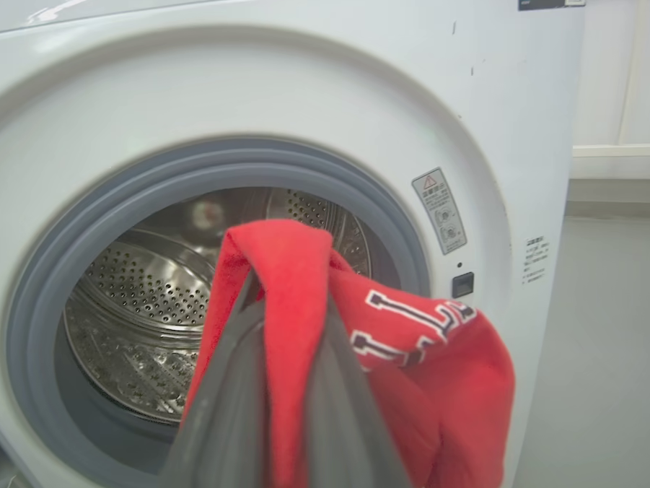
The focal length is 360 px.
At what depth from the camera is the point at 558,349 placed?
0.900 meters

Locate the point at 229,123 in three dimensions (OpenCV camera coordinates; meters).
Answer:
(-0.060, -0.076, 0.218)

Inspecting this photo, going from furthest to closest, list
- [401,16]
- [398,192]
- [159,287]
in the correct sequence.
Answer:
[159,287] → [398,192] → [401,16]

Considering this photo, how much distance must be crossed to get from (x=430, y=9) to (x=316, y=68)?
8.0 centimetres

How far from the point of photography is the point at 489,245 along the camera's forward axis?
334 millimetres

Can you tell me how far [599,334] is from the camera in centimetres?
92.1

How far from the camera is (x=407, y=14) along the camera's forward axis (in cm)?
21.9

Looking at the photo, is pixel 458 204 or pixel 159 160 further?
pixel 458 204

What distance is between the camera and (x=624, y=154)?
1634 mm

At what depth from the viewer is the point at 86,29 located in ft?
0.533

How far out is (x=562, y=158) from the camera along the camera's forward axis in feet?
1.016

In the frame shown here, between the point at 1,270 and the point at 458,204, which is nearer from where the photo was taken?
the point at 1,270

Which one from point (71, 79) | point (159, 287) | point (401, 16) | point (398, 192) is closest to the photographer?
point (71, 79)

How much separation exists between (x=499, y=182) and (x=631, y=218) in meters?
1.486

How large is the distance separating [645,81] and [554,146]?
1761 mm

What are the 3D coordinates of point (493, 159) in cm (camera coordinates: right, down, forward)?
(12.8, -6.5, 28.2)

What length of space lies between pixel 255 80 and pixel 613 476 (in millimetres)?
850

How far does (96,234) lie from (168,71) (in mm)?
110

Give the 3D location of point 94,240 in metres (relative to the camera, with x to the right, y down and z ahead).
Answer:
(-0.146, -0.002, 0.214)

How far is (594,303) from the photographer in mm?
1019

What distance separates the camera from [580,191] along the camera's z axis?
1.570 m

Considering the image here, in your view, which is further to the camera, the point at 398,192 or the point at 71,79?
the point at 398,192

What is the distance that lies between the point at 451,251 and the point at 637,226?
142.1 cm
